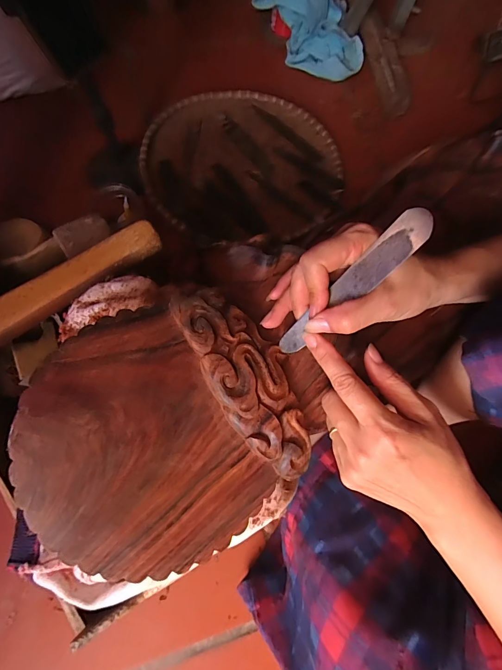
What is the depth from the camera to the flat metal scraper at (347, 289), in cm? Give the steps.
Opposite edges: (286, 354), (429, 211)
Real size parallel to the image plane ≈ 14.1 cm
Size in the image = √((429 − 286)² + (354 − 211)²) = 202 px
Focal length ≈ 360 px
Distance = focal length × real size / size in the image = 360 × 14.1 / 202 = 25.1 cm
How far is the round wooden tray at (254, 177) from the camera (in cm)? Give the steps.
Opposite edges: (139, 169), (343, 169)
Real size parallel to the image plane ≈ 35.5 cm
Size in the image = 343 − 139 = 204 px
Distance = focal length × real size / size in the image = 360 × 35.5 / 204 = 62.6 cm
